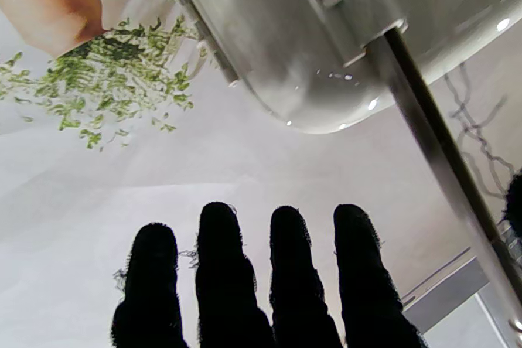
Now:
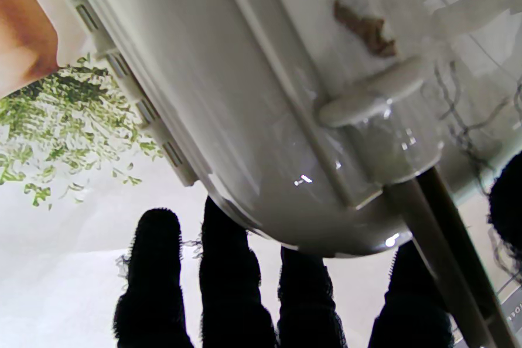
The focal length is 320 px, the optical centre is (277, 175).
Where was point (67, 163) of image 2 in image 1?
[113, 112]
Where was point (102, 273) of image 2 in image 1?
[145, 205]
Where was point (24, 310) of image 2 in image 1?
[85, 234]
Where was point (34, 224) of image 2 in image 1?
[89, 163]
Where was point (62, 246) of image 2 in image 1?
[113, 182]
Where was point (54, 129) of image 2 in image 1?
[102, 83]
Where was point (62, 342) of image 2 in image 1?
[116, 261]
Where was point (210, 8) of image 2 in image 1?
out of view
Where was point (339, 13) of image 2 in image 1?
out of view
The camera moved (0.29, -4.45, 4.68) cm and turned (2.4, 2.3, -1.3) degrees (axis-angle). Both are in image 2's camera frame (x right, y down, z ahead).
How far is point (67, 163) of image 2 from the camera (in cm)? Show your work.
In image 1: (113, 112)
Lens distortion: small
Without the rotation = (113, 112) rotated by (-2.4, -2.3, 1.3) degrees = (99, 121)
Parallax in y = 121 − 163 = -42 px
Pixels from centre = 121 − 175 = -54 px
Depth = (focal length × move down − pixels from centre × move ahead) / parallax = (320 × (-4.45) − (-54) × 4.68) / (-42) = (-1424 − (-252.72)) / (-42) = -1171.28 / (-42) = 27.9 cm
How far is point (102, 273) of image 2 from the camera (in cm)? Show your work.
In image 1: (145, 205)
Lens distortion: small
Without the rotation = (145, 205) rotated by (-2.4, -2.3, 1.3) degrees = (128, 216)
Parallax in y = 216 − 273 = -57 px
Pixels from centre = 216 − 175 = 41 px
Depth = (focal length × move down − pixels from centre × move ahead) / parallax = (320 × (-4.45) − 41 × 4.68) / (-57) = (-1424 − 191.88) / (-57) = -1615.88 / (-57) = 28.3 cm
